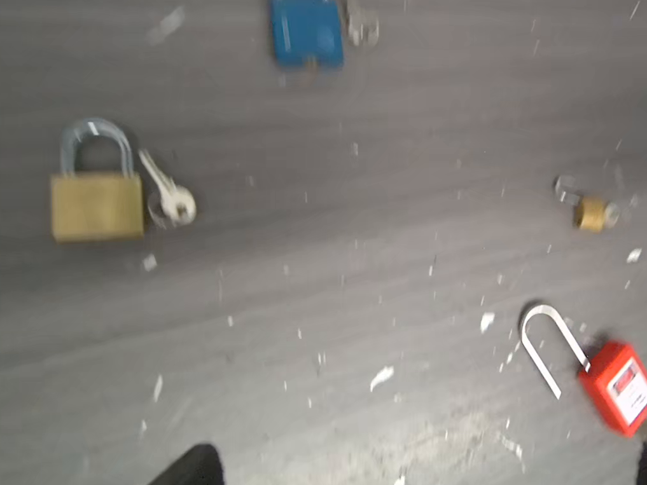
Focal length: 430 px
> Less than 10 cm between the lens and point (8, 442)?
No
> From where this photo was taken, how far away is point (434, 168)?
26.5 cm
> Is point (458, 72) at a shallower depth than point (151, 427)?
No
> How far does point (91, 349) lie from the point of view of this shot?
23.5 cm
